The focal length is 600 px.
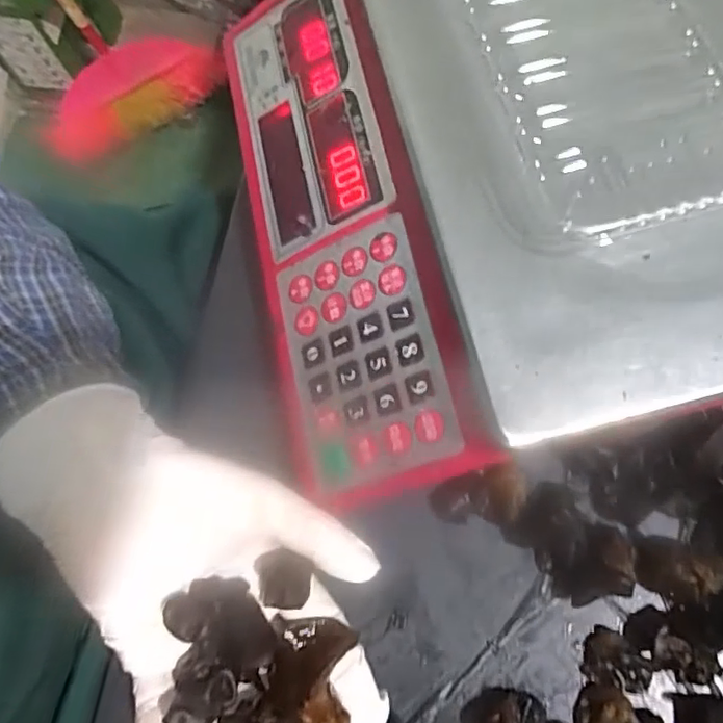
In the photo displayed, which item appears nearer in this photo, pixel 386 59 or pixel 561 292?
pixel 561 292

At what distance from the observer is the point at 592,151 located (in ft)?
0.81

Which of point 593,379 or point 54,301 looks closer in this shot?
point 593,379

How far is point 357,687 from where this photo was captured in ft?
0.86

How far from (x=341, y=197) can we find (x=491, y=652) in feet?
0.79

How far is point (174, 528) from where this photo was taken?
0.849 feet

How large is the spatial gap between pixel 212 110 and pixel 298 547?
49.24 inches

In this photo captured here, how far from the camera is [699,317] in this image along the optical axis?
0.22 meters

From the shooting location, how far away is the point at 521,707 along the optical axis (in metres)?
0.28

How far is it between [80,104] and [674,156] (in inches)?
55.48

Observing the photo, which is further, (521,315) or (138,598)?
(138,598)

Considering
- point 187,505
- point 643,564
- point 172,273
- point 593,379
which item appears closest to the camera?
point 593,379

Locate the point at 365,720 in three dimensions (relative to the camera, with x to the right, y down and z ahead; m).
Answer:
(0.004, 0.152, 0.259)

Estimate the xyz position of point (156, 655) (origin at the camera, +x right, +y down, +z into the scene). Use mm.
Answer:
(-84, 124, 270)

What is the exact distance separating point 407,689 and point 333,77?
319 mm

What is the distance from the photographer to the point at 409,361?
0.27 m

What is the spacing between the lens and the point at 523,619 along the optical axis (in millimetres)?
293

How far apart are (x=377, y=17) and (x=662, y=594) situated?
31.8 centimetres

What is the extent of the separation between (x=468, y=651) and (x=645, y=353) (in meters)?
0.17

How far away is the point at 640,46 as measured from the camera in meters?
0.27

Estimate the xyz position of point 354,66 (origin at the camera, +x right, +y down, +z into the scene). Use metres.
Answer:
(-0.002, -0.158, 0.318)

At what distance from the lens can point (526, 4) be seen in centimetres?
27.4

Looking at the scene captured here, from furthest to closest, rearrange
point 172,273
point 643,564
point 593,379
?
point 172,273, point 643,564, point 593,379
